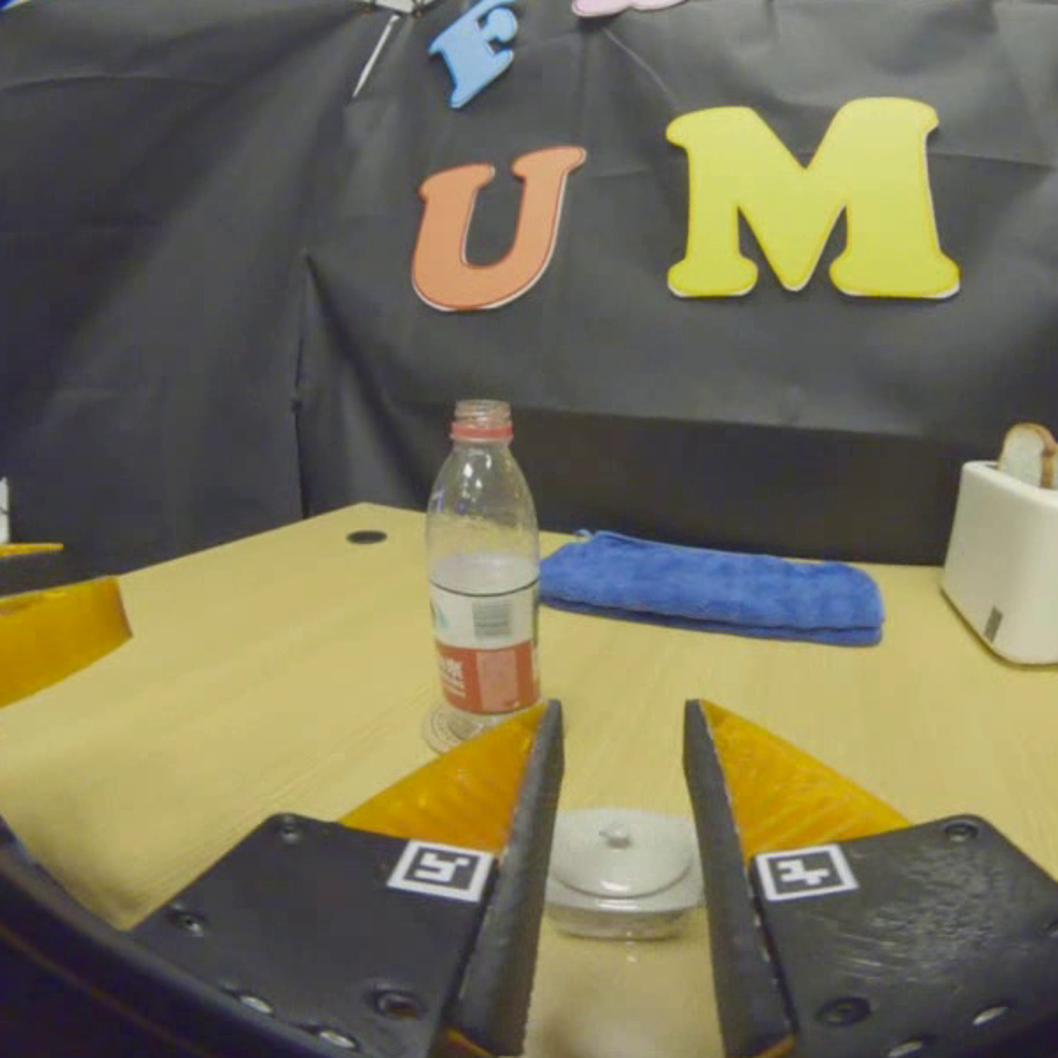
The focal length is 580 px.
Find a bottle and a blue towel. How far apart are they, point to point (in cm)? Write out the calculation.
Bottle: pixel (481, 529), depth ≈ 26.7 cm
Blue towel: pixel (622, 578), depth ≈ 52.3 cm
Difference across the image ≈ 9.5 cm
Depth difference = 52.3 − 26.7 = 25.6 cm
Straight-line distance = √(difference across the image² + depth difference²) = √(9.5² + 25.6²) = 27.3 cm
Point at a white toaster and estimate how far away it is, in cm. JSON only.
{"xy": [1044, 543], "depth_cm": 37.1}
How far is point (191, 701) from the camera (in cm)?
29.6
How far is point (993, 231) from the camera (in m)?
0.516
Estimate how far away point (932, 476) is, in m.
0.621
